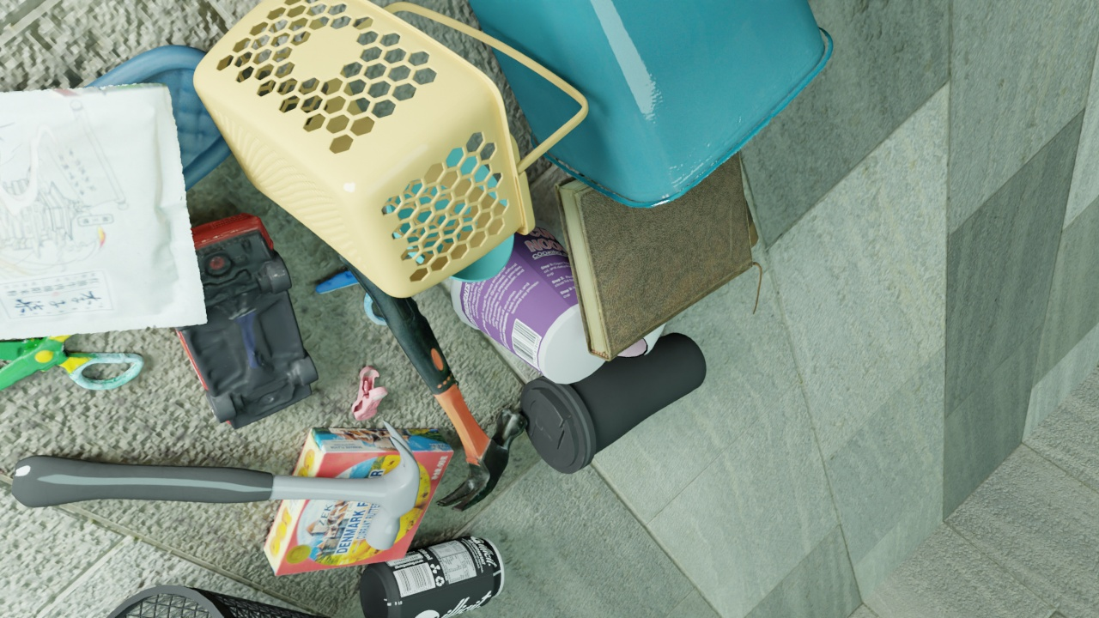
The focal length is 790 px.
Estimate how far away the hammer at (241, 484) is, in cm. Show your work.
Opposite edges: (28, 458), (414, 505)
Physical size across the view ≈ 31.6 cm
Size in pixels = sqrt((414 - 28)^2 + (505 - 458)^2) = 389 px
Distance = focal length * physical size / size in pixels = 790 * 31.6 / 389 = 64.2 cm
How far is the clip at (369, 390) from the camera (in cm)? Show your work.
Opposite edges: (371, 365), (358, 421)
Physical size across the view ≈ 5.1 cm
Size in pixels = sqrt((371 - 358)^2 + (421 - 365)^2) = 57 px
Distance = focal length * physical size / size in pixels = 790 * 5.1 / 57 = 70.7 cm
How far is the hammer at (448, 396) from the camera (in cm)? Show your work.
Opposite edges: (362, 274), (447, 507)
Physical size across the view ≈ 22.1 cm
Size in pixels = sqrt((447 - 362)^2 + (507 - 274)^2) = 248 px
Distance = focal length * physical size / size in pixels = 790 * 22.1 / 248 = 70.4 cm
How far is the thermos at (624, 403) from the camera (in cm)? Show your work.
Opposite edges: (526, 431), (706, 370)
Physical size across the view ≈ 21.1 cm
Size in pixels = sqrt((706 - 526)^2 + (431 - 370)^2) = 190 px
Distance = focal length * physical size / size in pixels = 790 * 21.1 / 190 = 87.7 cm
